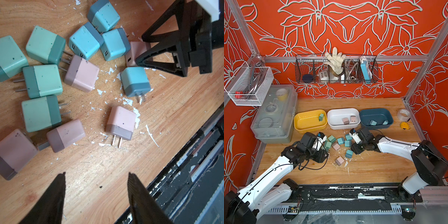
| the pink plug seen at (12, 153) left-right offset | Left 3.9 inches |
| estimated depth of the pink plug seen at (12, 153) | 6.0 inches |
